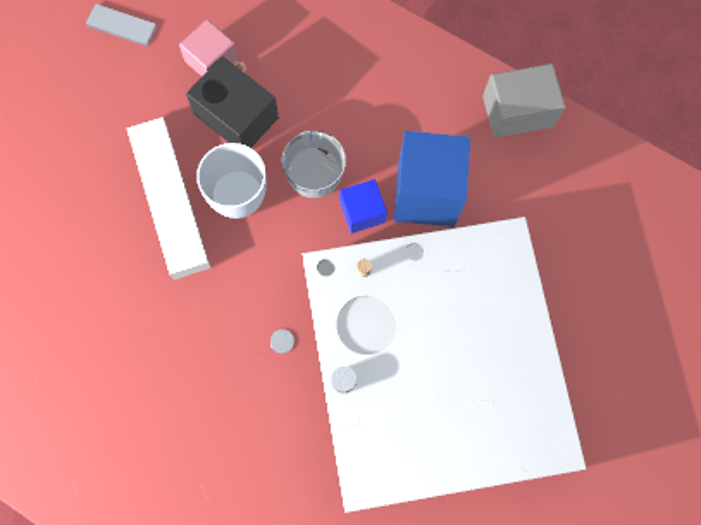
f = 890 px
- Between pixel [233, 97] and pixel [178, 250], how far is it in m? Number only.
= 0.14
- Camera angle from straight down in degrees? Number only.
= 14
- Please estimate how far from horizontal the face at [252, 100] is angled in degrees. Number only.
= 0
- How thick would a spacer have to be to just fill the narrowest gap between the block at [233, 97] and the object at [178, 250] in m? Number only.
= 0.03
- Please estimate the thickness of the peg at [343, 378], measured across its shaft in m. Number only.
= 0.02
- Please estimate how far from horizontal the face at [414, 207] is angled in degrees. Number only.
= 90
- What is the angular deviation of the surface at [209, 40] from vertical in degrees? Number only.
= 90
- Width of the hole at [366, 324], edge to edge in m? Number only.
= 0.05
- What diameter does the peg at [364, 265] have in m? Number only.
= 0.01
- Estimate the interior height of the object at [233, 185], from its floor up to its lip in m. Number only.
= 0.05
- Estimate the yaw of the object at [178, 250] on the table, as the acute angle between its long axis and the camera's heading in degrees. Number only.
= 23
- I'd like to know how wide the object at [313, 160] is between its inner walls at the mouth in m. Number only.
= 0.05
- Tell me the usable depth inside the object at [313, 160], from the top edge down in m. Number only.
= 0.03
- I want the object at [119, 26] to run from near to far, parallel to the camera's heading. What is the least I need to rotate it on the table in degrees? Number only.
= 74
